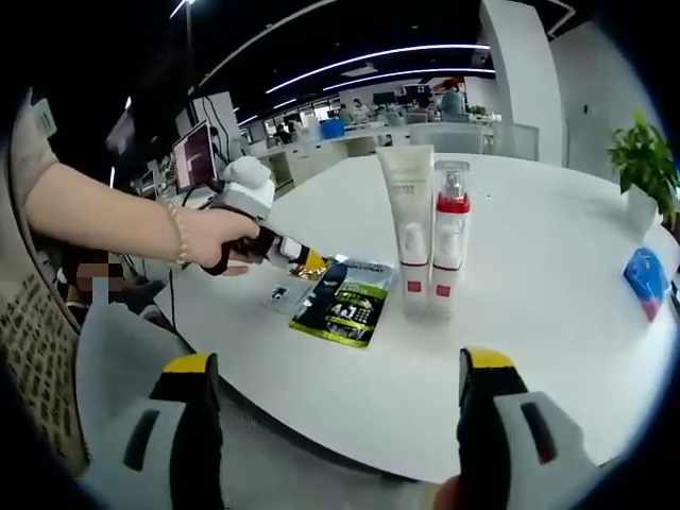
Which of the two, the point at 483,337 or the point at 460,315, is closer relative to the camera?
the point at 483,337

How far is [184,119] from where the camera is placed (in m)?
3.366

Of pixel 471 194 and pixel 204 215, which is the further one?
pixel 471 194

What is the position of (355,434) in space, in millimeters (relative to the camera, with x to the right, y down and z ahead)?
(16, 167, 158)

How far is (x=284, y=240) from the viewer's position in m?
0.275

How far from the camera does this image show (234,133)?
373.9 cm

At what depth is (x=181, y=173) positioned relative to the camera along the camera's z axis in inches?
27.30

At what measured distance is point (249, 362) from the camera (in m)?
0.251

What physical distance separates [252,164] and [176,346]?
1.068ft

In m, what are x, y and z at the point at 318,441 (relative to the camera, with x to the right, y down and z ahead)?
(-0.019, 0.177, 0.156)

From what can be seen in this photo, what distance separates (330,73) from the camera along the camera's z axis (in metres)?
3.934

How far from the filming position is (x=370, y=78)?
13.437ft

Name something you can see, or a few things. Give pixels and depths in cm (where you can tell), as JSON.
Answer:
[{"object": "small clear sachet", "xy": [281, 294]}, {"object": "potted plant", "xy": [643, 159]}, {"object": "white round table", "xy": [531, 352]}, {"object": "red collar", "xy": [453, 202], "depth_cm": 20.6}, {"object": "white tube", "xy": [406, 223]}, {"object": "green-and-black packet", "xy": [345, 303], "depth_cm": 30.0}]

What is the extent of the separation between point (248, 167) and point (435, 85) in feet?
18.581

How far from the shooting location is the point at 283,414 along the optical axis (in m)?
0.186

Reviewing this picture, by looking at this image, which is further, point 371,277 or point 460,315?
point 371,277

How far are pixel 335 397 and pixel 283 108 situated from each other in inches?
236.22

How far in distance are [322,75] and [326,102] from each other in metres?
0.765
